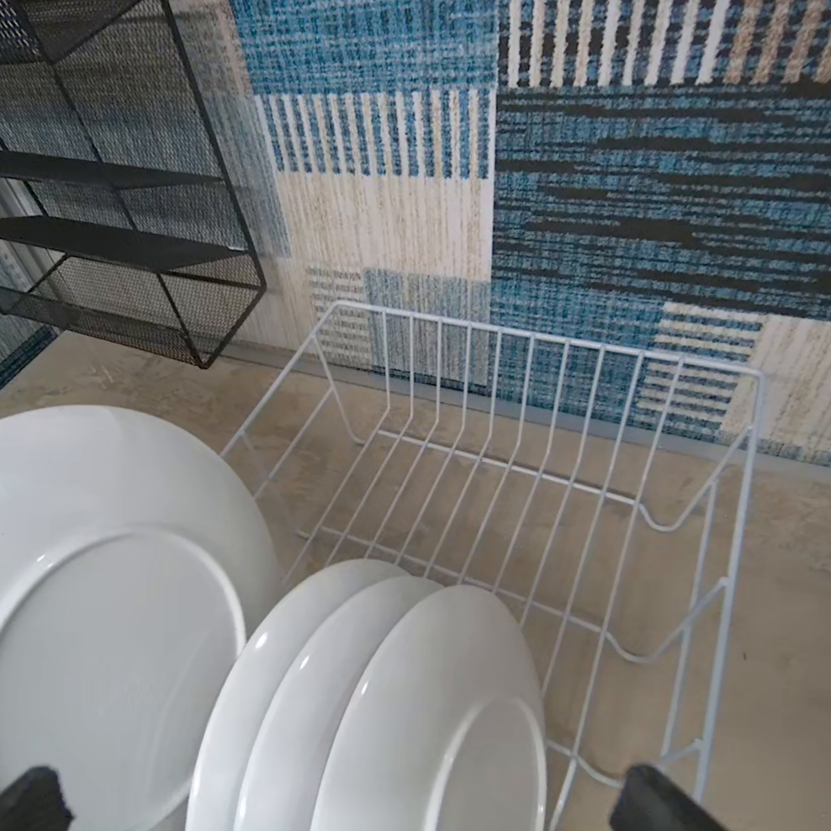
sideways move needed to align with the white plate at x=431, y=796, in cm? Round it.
right by 4
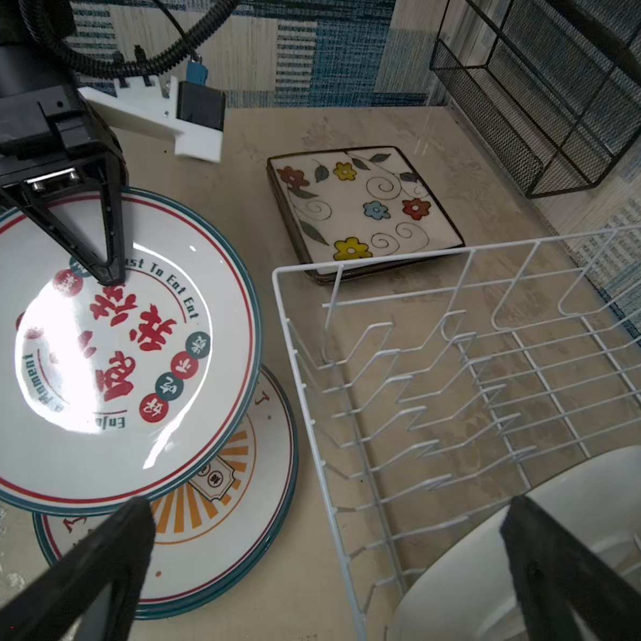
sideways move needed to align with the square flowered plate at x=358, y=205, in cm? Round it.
right by 4
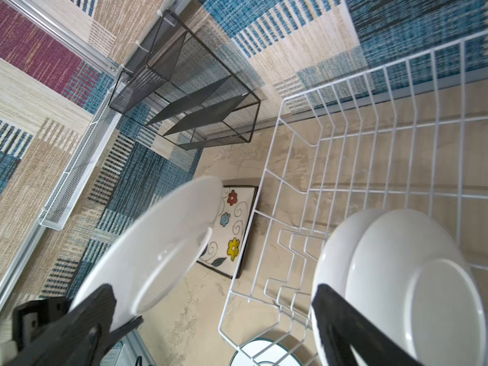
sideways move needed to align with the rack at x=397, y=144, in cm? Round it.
right by 33
